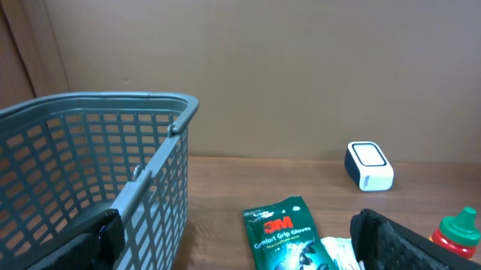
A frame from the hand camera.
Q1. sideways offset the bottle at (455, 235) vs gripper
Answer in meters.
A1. right: 0.282 meters

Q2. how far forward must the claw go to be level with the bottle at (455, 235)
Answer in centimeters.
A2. 15.8 centimeters

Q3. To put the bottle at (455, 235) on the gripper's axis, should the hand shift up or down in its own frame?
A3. down

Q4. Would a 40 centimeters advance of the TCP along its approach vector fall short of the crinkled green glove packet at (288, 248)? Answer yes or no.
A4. no

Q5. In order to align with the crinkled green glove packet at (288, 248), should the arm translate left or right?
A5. right

